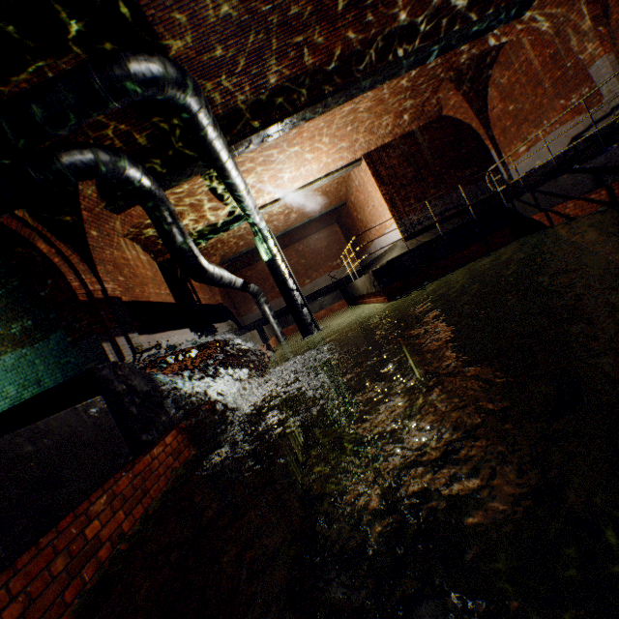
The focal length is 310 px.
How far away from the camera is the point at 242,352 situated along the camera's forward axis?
8.61 meters

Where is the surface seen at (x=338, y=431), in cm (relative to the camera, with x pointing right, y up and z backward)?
(108, -464, -1174)

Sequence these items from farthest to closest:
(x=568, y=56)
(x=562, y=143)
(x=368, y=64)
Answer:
(x=562, y=143), (x=568, y=56), (x=368, y=64)

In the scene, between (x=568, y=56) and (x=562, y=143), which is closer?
(x=568, y=56)

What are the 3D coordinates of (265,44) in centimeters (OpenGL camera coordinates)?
(-85, 510, -595)

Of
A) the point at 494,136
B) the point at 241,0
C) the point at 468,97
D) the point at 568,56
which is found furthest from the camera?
the point at 494,136

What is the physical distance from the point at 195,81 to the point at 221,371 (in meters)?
5.37

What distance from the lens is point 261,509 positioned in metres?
5.74

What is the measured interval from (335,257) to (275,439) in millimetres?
16566

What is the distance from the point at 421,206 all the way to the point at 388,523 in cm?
1106

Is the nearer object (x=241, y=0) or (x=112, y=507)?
(x=112, y=507)

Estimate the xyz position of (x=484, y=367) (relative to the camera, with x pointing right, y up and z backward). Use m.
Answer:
(5.76, -1.90, -10.21)

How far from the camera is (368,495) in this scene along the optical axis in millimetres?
7680

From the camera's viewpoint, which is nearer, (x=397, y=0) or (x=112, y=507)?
(x=112, y=507)

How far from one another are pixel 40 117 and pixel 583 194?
11305 millimetres

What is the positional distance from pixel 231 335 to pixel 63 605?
1423 centimetres

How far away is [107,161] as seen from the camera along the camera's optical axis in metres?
5.58

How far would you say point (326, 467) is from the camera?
9.25 m

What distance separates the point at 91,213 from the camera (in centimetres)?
733

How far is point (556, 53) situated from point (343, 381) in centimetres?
1235

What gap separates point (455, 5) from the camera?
7.11m

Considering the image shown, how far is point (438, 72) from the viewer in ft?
32.5

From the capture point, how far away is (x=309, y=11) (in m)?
5.74
